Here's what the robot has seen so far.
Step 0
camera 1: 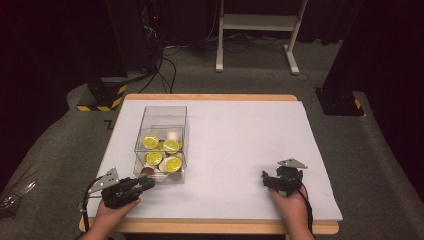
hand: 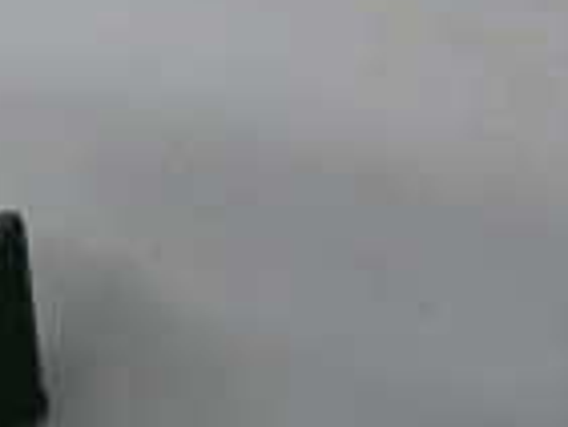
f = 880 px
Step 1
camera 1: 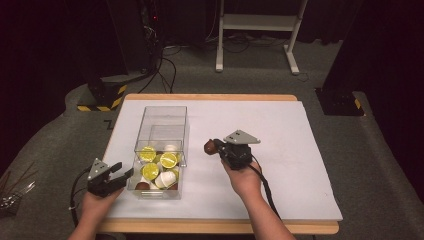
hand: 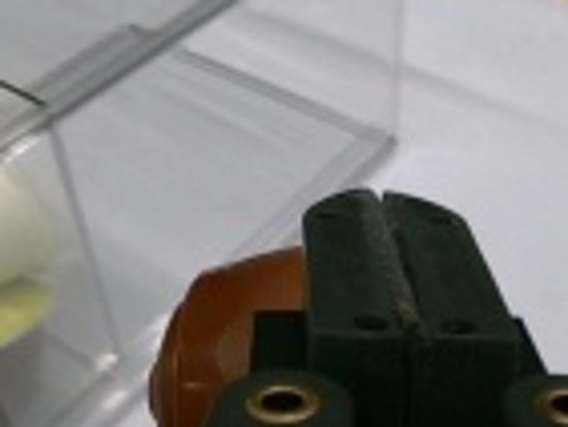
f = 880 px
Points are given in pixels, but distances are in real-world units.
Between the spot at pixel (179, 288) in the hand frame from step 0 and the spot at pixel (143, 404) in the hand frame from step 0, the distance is 16mm.
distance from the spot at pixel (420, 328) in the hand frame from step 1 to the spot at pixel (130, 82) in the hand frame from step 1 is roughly 141mm
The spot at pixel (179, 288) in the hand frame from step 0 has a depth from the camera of 112mm.
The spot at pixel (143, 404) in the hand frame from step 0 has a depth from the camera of 106mm.
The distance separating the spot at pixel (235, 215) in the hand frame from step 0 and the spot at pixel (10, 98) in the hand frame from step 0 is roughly 38mm.
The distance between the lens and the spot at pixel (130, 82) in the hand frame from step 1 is 209mm.
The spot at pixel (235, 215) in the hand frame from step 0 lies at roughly 117mm from the camera.
